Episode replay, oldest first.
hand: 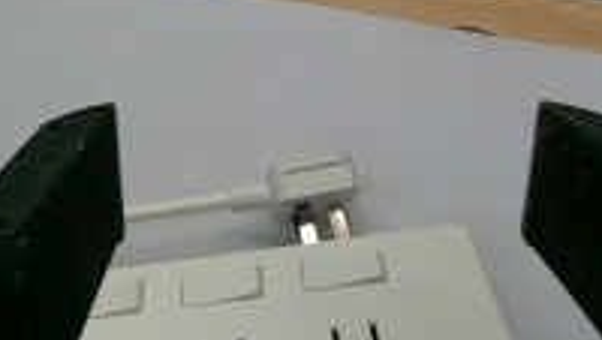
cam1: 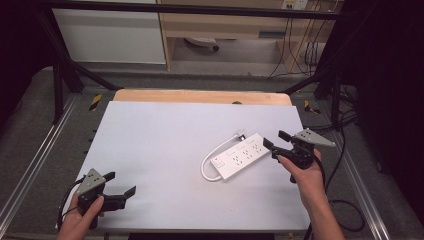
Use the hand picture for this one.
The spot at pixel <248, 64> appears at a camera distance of 393 mm.
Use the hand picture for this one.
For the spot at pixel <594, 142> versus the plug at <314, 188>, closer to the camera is the spot at pixel <594, 142>.
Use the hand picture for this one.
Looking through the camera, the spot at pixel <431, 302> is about 229 mm away.
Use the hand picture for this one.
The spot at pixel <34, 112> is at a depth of 377 mm.
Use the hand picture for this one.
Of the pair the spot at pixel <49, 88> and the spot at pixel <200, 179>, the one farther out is the spot at pixel <49, 88>.
